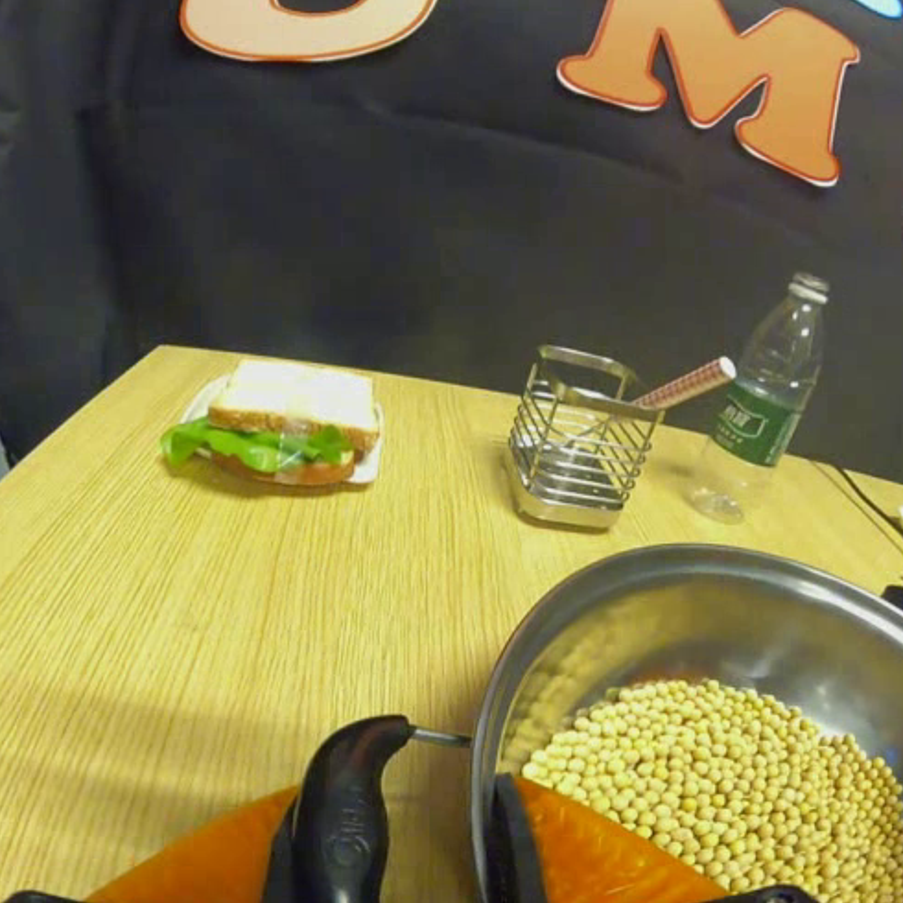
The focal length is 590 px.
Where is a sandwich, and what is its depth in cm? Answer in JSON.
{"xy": [290, 426], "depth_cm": 34.4}
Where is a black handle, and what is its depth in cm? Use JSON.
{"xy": [338, 808], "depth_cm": 10.9}
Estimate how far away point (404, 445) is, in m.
0.444
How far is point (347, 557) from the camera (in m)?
0.314
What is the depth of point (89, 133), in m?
0.510
